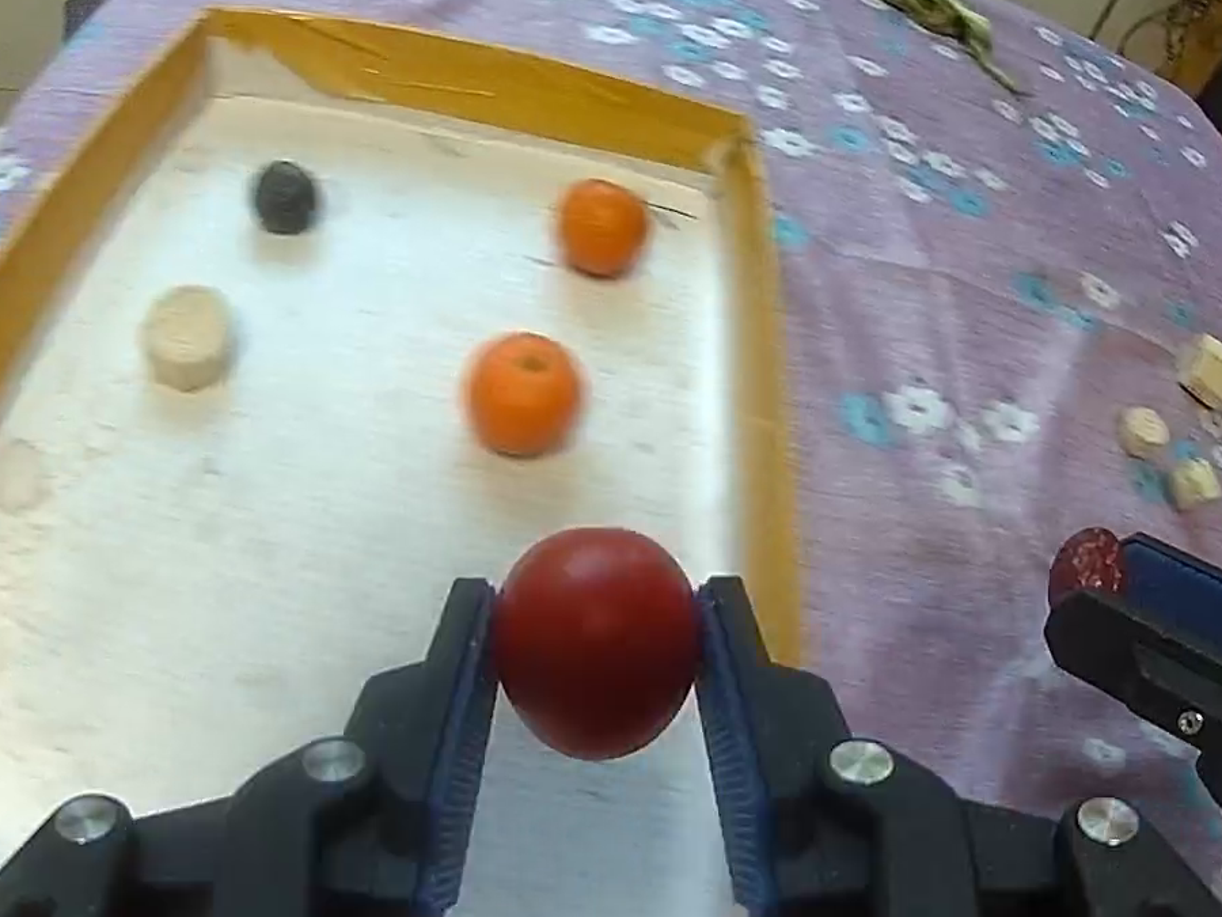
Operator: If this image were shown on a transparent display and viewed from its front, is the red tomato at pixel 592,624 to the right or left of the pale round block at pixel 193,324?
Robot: right
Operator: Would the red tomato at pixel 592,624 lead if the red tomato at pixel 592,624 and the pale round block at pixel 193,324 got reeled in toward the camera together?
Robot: yes
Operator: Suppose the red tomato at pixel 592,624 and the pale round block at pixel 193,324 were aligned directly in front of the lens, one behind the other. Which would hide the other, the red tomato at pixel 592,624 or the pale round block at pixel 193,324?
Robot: the red tomato
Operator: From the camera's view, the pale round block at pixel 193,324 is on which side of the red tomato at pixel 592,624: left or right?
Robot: left
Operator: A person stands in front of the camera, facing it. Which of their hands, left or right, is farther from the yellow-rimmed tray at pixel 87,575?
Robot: left
